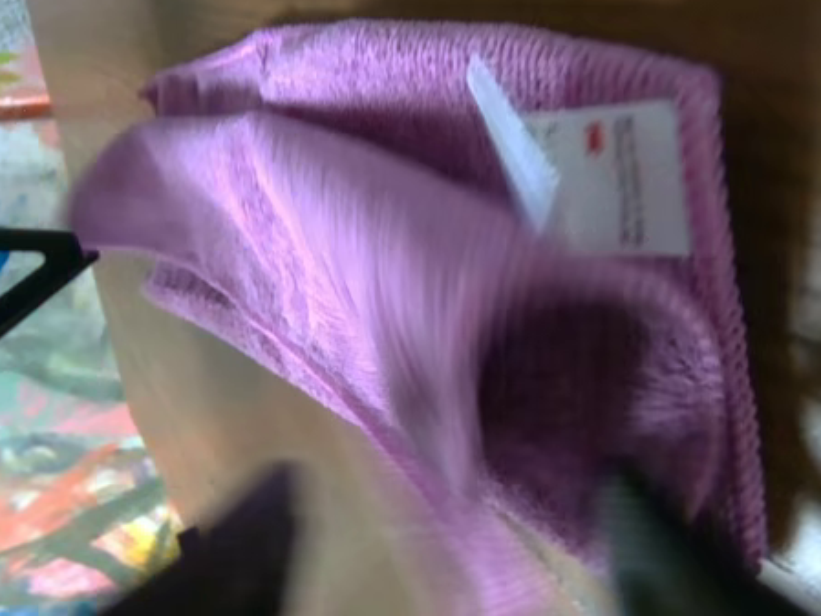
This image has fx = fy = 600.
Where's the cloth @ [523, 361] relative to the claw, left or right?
right
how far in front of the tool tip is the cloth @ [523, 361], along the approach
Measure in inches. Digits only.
0.8
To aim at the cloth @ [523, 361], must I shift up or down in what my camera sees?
up
